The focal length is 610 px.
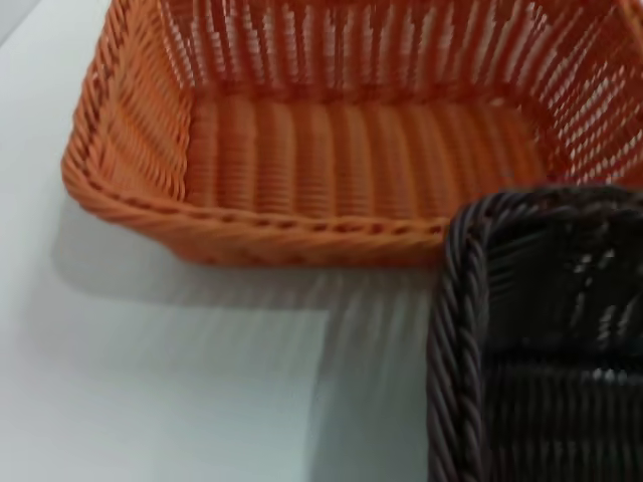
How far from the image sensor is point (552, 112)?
40.1 centimetres

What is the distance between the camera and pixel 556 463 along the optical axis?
0.28 m

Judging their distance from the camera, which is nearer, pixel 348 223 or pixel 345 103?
pixel 348 223

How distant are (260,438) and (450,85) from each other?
26.6 centimetres

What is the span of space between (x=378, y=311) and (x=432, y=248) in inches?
3.02

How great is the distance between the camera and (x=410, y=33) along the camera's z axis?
398 mm

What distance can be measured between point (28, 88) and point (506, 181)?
0.33 metres

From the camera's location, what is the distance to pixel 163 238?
281mm

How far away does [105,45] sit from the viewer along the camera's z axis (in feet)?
1.04

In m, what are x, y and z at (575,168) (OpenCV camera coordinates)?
(0.157, -0.046, 0.373)

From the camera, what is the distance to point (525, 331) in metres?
0.31

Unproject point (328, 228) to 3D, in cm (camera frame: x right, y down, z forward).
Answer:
(0.6, -0.7, 26.5)

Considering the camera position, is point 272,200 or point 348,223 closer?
point 348,223

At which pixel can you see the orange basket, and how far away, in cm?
(332, 141), 39.6 cm

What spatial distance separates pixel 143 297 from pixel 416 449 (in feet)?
0.53

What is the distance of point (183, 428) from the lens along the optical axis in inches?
11.56

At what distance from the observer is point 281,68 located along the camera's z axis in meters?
0.41
